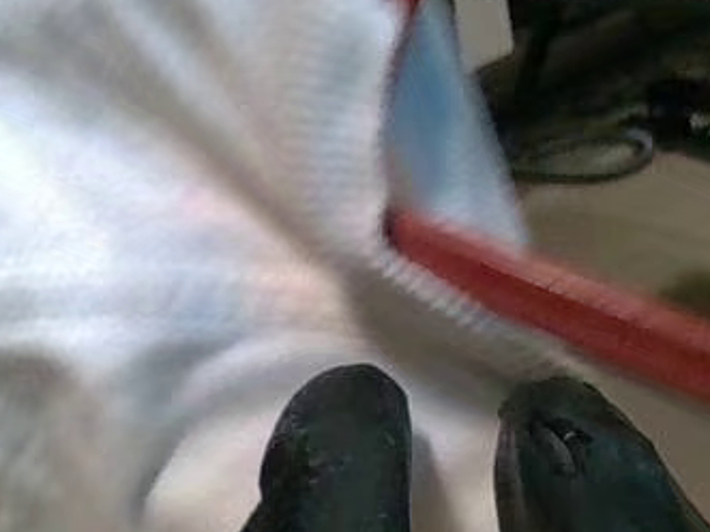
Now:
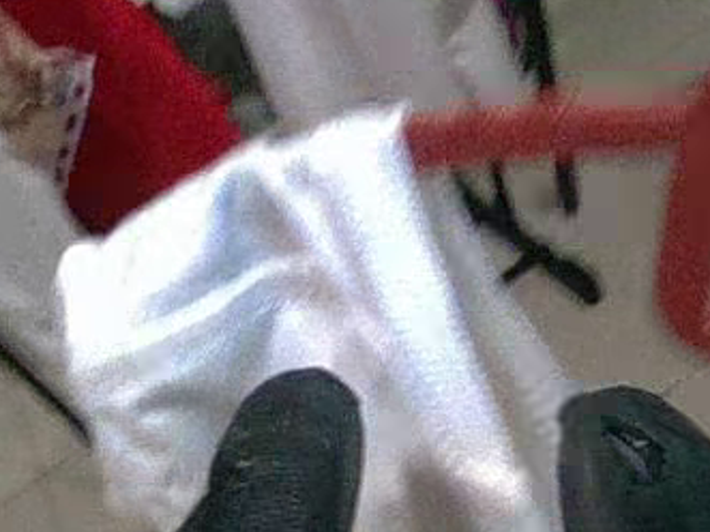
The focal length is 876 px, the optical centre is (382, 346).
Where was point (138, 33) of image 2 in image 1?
hidden
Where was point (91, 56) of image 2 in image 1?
hidden
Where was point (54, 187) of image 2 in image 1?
out of view
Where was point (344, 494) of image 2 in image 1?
on the gripper
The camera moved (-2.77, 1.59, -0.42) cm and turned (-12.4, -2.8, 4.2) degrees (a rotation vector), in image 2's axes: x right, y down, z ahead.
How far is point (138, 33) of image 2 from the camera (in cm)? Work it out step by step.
In image 1: hidden, so can't triangulate
Estimated depth ≈ 76.3 cm
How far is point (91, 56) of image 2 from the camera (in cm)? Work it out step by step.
In image 1: hidden, so can't triangulate
Estimated depth ≈ 77.1 cm
